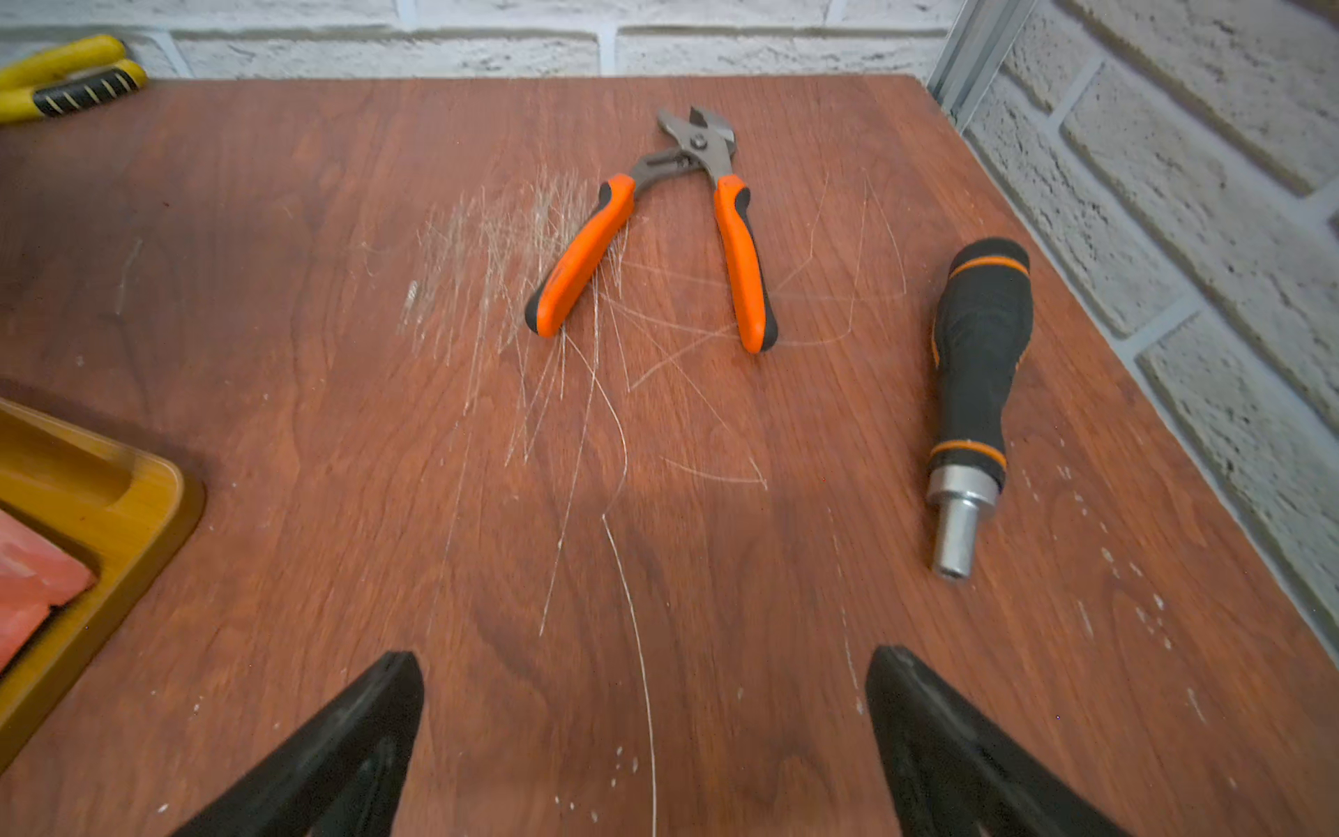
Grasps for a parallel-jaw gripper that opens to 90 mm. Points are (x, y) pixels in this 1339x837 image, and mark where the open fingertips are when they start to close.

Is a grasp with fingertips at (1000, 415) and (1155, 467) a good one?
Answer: No

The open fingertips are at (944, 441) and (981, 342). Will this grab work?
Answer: No

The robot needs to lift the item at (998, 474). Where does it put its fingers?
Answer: [[905, 365], [1024, 405]]

